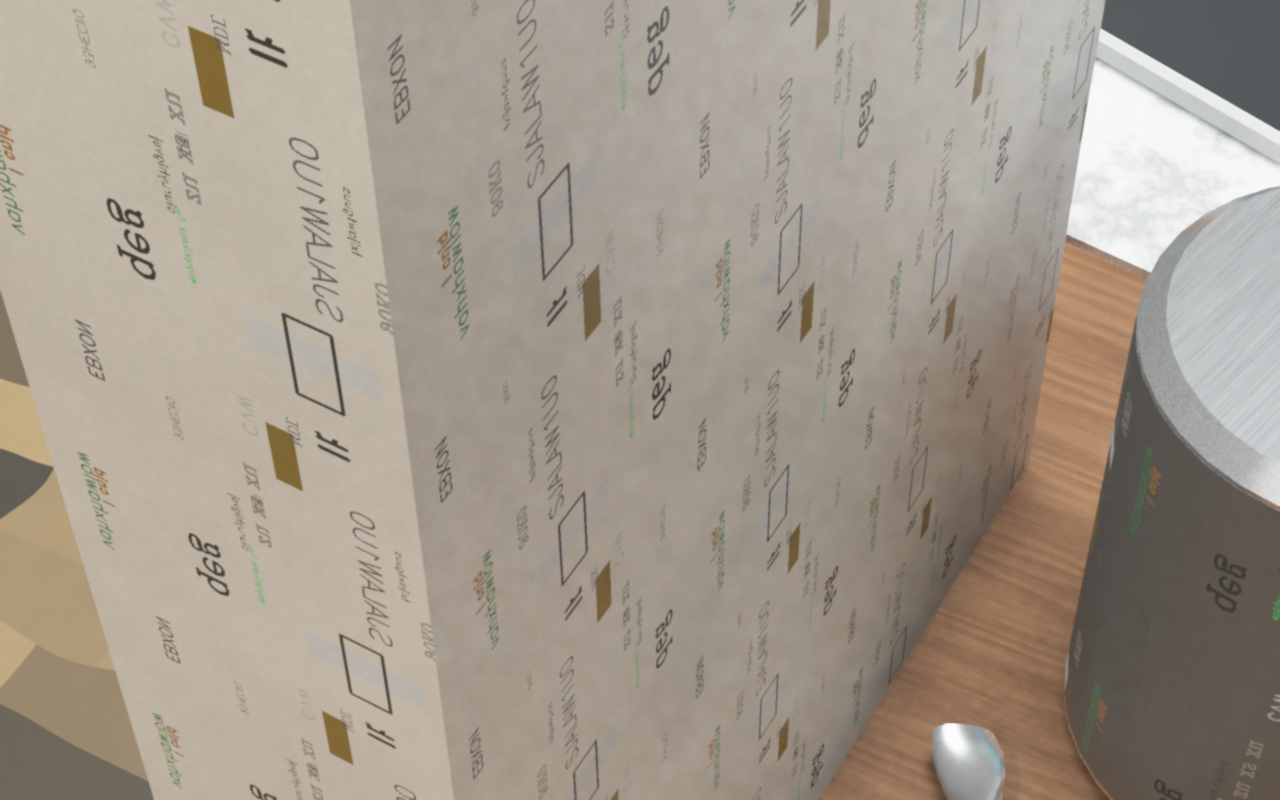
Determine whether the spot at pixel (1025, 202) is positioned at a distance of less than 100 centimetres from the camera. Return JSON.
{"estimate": true}
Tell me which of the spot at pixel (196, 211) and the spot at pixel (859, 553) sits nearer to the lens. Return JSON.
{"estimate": "spot at pixel (196, 211)"}
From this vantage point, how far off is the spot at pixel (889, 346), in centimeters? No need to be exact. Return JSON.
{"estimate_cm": 39}
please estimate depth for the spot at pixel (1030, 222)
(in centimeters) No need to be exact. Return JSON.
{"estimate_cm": 44}
